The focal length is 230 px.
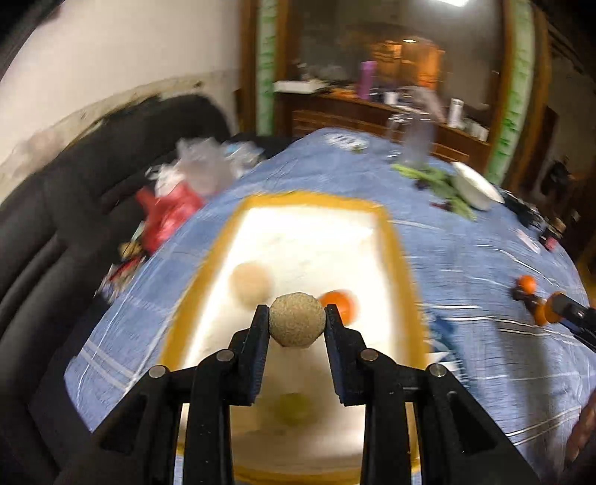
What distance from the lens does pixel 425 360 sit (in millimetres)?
135

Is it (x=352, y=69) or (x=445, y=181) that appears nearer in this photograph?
(x=445, y=181)

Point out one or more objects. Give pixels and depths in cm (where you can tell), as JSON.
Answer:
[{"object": "dark sofa", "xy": [75, 224]}, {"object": "pale tan fruit", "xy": [250, 284], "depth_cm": 19.6}, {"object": "blue striped cloth", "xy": [466, 261], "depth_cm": 26.4}, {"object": "green fruit", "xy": [294, 409], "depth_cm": 13.6}, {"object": "rough tan-brown round fruit", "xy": [297, 320], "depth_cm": 11.1}, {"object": "cluttered wooden cabinet", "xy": [373, 112], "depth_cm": 94.2}]

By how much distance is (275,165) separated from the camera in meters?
0.42

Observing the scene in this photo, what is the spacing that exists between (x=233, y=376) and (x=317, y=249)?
0.706 ft

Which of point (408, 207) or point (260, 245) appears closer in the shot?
point (260, 245)

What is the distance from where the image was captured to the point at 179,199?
586 mm

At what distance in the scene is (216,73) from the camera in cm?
111.4

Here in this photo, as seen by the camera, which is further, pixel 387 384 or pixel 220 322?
pixel 220 322

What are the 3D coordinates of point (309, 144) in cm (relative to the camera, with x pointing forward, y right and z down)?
(52.6, 3.2, -26.4)

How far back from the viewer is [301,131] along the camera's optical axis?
1186 mm

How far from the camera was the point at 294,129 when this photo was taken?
3.933 feet

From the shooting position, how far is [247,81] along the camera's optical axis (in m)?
1.12

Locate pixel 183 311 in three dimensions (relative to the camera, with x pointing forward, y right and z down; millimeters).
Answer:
(165, -91, 48)

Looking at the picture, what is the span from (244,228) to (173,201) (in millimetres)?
429

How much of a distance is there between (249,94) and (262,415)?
1568mm

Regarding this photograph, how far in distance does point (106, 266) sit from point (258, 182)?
63.4 cm

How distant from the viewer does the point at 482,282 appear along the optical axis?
24.5 cm
